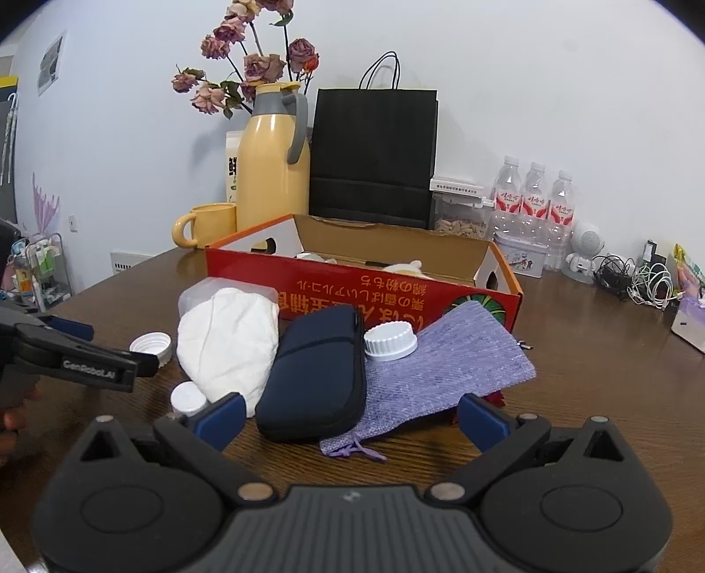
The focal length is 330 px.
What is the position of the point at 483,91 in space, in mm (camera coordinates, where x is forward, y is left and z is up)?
(545, -282, 491)

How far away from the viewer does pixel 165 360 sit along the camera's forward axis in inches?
9.83

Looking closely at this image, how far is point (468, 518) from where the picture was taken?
4.7 centimetres

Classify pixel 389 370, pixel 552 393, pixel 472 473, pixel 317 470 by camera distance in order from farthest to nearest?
pixel 552 393 → pixel 389 370 → pixel 317 470 → pixel 472 473

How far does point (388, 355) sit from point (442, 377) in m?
0.051

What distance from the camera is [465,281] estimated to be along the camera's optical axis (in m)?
0.486

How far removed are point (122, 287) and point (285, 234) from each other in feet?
0.884

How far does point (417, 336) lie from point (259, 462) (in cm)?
14.9

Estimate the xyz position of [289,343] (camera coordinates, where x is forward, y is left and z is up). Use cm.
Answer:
(24.9, 4.9, -2.0)

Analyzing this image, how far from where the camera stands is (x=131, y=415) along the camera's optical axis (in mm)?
194

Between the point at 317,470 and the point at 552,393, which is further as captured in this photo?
the point at 552,393

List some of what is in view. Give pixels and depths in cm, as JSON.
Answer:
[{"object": "black paper bag", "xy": [375, 154], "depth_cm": 58.3}, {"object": "small white lid", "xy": [189, 396], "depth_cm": 20.6}, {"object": "navy pouch", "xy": [317, 375], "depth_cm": 20.0}, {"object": "ribbed white cap", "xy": [390, 341], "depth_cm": 23.5}, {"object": "purple knit bag", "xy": [445, 366], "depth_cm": 19.9}, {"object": "open red cardboard box", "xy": [352, 290], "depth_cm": 30.0}]

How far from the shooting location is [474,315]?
0.234 meters

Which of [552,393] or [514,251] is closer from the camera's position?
[552,393]

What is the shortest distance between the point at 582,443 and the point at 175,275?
51.5 cm

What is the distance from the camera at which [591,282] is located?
1.915 feet

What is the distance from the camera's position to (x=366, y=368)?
9.18 inches

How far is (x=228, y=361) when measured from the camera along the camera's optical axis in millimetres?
223
